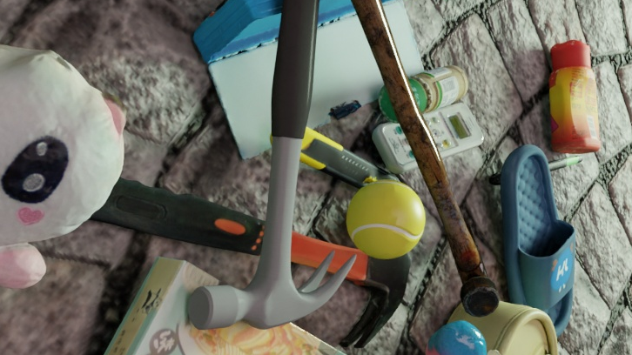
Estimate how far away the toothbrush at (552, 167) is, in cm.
92.0
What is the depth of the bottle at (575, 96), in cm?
96.0
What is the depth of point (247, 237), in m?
0.61
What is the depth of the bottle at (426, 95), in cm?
77.7
